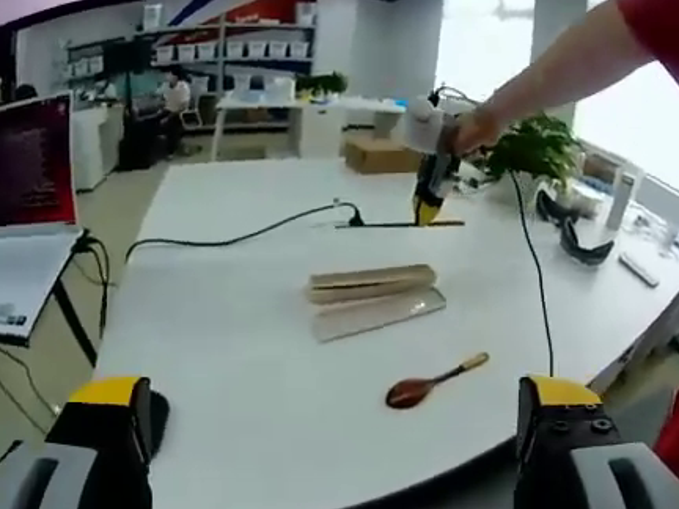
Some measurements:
> Would you say the spoon at (425, 387) or the case at (374, 292) is farther from the camera? Answer in a sentence.
Of the two, the spoon at (425, 387) and the case at (374, 292), the farther is the case.
> Would you say the point at (291, 406) or the point at (624, 121) is farther from the camera? Answer in a sentence.
Of the two, the point at (291, 406) and the point at (624, 121), the farther is the point at (624, 121).
> Would you say the point at (294, 376) or the point at (181, 241) is farther from the camera? Answer in a sentence.
Of the two, the point at (294, 376) and the point at (181, 241), the farther is the point at (181, 241).
> Would you say the point at (192, 55) or the point at (492, 40) is farther from the camera? Answer in a sentence.
Of the two, the point at (192, 55) and the point at (492, 40), the farther is the point at (192, 55).
> How far into the scene is the point at (467, 128), counting from the camera? Answer in a sentence.
From the lens, the point at (467, 128) is about 16.1 inches away.
